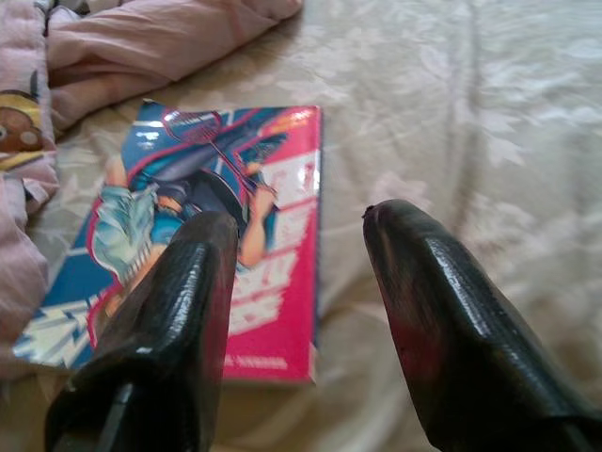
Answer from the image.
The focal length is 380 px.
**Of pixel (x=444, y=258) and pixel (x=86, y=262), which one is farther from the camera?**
pixel (x=86, y=262)

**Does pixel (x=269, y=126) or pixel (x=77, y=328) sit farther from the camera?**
pixel (x=269, y=126)

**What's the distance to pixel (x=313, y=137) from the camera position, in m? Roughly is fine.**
0.28 meters

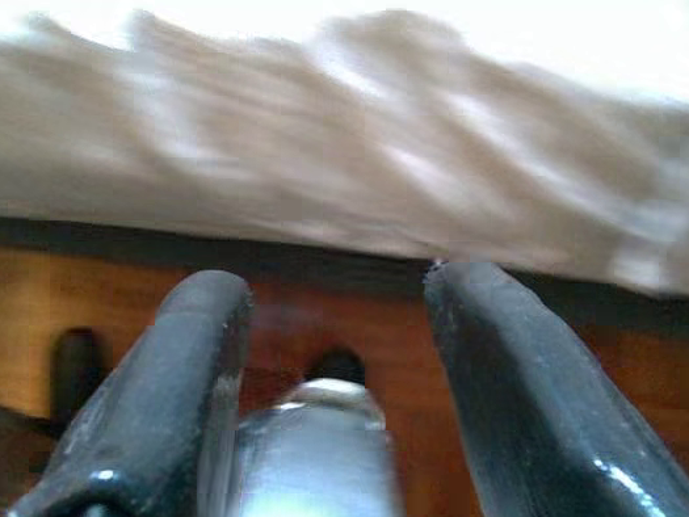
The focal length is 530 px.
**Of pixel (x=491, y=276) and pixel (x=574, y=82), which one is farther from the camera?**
pixel (x=574, y=82)

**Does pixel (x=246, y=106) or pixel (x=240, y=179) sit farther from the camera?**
pixel (x=240, y=179)

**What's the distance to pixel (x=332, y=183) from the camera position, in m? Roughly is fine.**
0.32 meters

